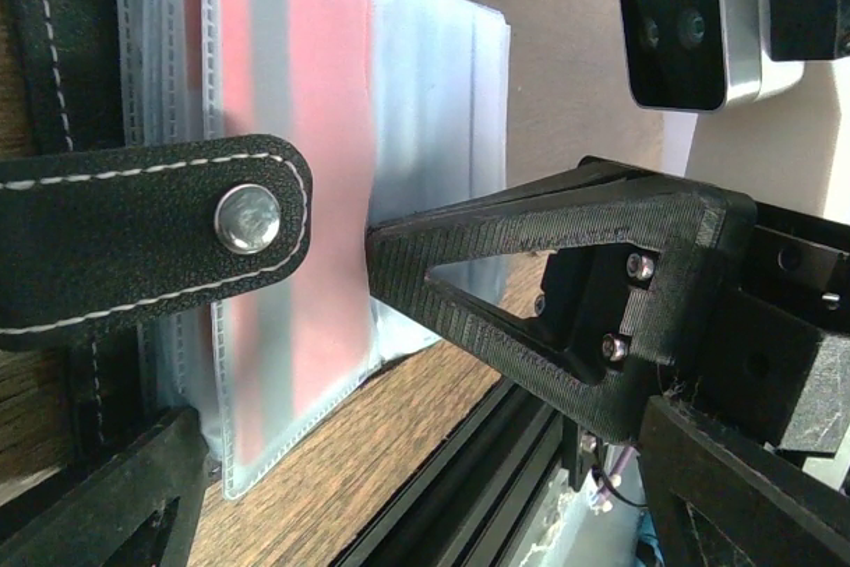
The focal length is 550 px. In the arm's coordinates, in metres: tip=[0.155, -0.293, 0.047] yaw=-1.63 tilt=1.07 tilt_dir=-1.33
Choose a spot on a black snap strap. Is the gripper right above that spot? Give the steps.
Black snap strap: at (120, 239)
Where the gripper would land: (301, 400)
Error right in the image ~ -0.039 m
Error up in the image ~ 0.040 m
Image right, in the arm's axes = (cos(yaw), sin(yaw)) = (cos(-1.63), sin(-1.63)) = (-0.059, -0.998)
Image up, in the arm's axes = (-sin(yaw), cos(yaw)) = (0.998, -0.059)
Move = error right * image right + error up * image up = -0.039 * (-0.059, -0.998) + 0.040 * (0.998, -0.059) = (0.042, 0.037) m
Goal = tip + move = (0.155, -0.293) + (0.042, 0.037) = (0.197, -0.256) m
Distance to move = sqrt(0.042**2 + 0.037**2) = 0.056 m
Lined up (within 0.02 m)? 0.056 >= 0.02, so no
